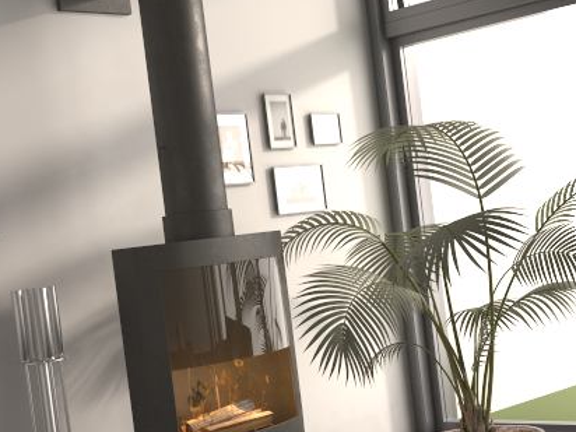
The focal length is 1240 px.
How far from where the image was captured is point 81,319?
5.41m

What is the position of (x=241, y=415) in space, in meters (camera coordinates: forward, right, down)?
(5.25, -0.20, 0.85)

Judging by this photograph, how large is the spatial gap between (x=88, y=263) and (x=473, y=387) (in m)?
1.82

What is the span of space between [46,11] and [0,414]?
172 centimetres

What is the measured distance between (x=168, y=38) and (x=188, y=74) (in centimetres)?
16

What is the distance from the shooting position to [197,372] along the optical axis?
17.7ft

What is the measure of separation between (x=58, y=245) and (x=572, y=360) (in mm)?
3987

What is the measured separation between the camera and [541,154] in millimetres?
7986

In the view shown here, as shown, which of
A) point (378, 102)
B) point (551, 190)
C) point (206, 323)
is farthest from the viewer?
point (551, 190)

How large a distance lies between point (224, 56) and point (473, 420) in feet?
7.02

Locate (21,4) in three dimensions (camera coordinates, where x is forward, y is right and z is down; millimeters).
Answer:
(5360, -1119, -888)

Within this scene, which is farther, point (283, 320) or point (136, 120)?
point (136, 120)

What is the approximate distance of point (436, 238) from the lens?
4.97m

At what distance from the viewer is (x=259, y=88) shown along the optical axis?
6.28m

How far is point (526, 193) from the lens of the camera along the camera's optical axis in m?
7.83

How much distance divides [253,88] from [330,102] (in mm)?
552

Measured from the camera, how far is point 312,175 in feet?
21.2

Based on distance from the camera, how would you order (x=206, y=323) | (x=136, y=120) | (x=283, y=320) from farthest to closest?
(x=136, y=120)
(x=283, y=320)
(x=206, y=323)

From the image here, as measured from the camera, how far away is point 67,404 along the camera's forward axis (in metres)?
5.32

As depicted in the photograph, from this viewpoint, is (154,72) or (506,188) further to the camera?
(506,188)

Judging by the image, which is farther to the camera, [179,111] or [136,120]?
[136,120]

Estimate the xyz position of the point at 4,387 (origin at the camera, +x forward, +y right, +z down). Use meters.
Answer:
(5.12, -1.15, 0.70)

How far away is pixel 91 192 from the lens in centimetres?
551
